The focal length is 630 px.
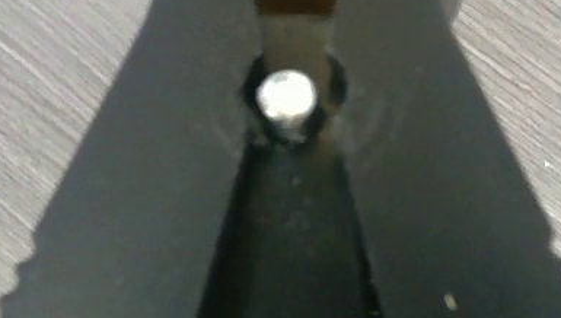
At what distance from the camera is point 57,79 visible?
0.982 ft

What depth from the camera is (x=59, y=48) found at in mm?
302

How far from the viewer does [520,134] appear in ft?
0.85

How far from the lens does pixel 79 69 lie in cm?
29.8

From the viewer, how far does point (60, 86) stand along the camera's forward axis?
298mm

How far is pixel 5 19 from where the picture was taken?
311mm

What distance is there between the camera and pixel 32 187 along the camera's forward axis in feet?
0.95

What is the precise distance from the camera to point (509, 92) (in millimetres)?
264
